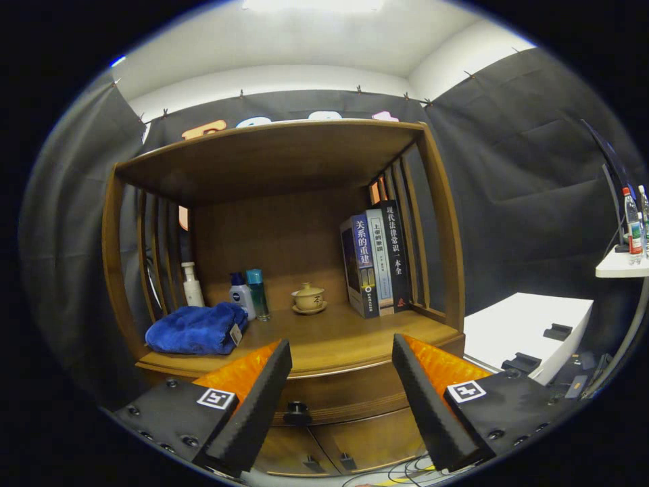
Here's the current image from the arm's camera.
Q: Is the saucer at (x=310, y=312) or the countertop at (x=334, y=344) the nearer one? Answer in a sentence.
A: In the depth comparison of the saucer at (x=310, y=312) and the countertop at (x=334, y=344), the closer one is the countertop.
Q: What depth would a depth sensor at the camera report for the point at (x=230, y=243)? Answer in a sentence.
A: The point at (x=230, y=243) is at a depth of 24.8 inches.
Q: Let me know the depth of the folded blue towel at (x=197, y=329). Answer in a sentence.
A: From the viewpoint of this photo, the folded blue towel at (x=197, y=329) is 12.1 inches away.
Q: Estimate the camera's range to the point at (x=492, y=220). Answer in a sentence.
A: From the lens, the point at (x=492, y=220) is about 38.6 inches away.
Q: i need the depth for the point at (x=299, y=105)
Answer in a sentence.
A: Measured from the camera, the point at (x=299, y=105) is 41.9 inches away.
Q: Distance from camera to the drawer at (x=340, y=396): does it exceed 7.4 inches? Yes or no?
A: Yes.
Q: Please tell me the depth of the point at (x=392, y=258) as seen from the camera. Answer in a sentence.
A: The range from the camera to the point at (x=392, y=258) is 18.1 inches.
